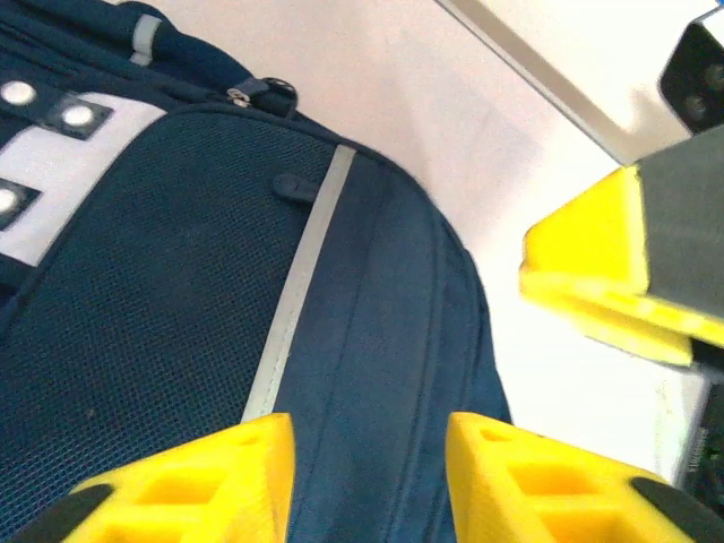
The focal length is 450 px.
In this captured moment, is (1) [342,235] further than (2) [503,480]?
Yes

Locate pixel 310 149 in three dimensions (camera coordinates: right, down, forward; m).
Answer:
(-0.026, -0.061, 0.226)

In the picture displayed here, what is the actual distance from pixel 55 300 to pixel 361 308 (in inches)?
4.86

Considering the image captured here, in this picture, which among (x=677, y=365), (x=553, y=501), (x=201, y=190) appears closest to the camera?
(x=553, y=501)

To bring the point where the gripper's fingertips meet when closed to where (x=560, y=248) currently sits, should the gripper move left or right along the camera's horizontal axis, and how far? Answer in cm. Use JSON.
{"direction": "right", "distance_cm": 5.6}

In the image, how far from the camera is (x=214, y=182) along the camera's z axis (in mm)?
210

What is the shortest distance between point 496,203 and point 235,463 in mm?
380

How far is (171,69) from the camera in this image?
29.8 centimetres

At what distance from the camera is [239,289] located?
194mm

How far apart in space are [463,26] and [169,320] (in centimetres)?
46.1

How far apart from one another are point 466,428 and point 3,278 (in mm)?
195

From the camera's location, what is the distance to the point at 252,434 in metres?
0.081

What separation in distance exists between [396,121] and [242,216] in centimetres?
24.3

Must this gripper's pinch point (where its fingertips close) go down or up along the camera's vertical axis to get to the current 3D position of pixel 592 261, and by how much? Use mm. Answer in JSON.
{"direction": "up", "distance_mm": 37}

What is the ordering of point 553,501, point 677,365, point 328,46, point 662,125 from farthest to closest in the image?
point 662,125 → point 328,46 → point 677,365 → point 553,501

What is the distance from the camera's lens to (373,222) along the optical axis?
21.7 cm

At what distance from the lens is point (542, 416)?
0.353 meters

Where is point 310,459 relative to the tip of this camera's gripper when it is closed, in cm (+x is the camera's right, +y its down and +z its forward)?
(-2.2, 4.0, 8.2)

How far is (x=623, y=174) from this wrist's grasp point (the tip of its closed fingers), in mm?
92

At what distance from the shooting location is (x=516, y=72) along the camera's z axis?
494mm

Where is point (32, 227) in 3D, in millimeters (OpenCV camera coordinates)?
(-146, -19, 194)

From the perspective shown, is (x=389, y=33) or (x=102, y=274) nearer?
(x=102, y=274)

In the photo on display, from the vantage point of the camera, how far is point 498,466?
6.8 centimetres

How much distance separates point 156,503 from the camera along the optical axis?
0.062m

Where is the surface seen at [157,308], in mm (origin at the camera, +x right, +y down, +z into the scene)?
(-85, 16, 184)

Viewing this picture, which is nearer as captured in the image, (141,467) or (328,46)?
(141,467)

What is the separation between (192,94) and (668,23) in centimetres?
48.6
